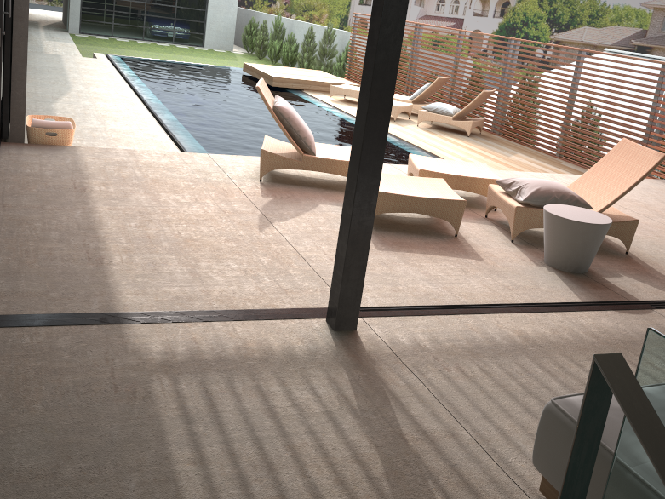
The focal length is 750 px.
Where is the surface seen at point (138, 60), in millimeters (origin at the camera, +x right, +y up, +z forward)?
(-4527, 4396, 17274)

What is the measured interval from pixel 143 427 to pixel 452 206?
3473 millimetres

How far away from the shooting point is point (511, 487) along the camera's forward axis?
2.74 meters

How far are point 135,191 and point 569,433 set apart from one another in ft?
13.5

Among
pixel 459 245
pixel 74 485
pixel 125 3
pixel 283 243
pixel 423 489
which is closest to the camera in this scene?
pixel 74 485

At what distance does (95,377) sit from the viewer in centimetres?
305

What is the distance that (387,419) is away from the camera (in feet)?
10.1

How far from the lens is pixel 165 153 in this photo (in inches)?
280

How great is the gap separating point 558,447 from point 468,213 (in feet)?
13.6

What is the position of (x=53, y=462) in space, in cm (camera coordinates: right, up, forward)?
(-92, -70, 251)

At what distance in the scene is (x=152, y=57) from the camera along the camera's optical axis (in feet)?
81.0

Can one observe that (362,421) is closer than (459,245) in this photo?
Yes

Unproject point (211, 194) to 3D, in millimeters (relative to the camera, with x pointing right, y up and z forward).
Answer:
(-962, 438, 5962)

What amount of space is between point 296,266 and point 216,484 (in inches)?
88.8

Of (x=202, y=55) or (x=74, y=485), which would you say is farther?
(x=202, y=55)

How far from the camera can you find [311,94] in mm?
15686

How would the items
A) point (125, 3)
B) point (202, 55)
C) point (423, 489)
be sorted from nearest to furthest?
point (423, 489), point (202, 55), point (125, 3)

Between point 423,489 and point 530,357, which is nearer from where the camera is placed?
point 423,489

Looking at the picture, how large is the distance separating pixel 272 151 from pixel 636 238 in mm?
3235

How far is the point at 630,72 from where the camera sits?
20.7m

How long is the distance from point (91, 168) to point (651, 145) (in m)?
7.58

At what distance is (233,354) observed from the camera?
3.40m

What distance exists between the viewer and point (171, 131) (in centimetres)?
977
